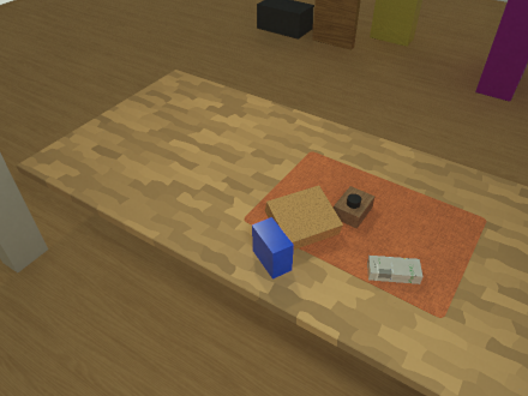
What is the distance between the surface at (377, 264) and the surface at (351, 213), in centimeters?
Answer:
15.3
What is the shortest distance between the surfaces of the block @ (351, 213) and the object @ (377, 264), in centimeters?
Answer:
10.6
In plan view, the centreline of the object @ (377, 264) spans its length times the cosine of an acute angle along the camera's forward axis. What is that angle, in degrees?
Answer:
84
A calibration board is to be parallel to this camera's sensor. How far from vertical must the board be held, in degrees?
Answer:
43
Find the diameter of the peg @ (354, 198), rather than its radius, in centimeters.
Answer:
3.4
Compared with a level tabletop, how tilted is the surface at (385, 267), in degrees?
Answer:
1
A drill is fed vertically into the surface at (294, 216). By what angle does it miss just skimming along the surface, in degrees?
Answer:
77
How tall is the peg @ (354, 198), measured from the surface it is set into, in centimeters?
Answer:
1.8
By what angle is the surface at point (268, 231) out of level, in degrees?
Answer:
0
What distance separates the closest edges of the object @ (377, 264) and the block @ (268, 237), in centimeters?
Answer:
16.7
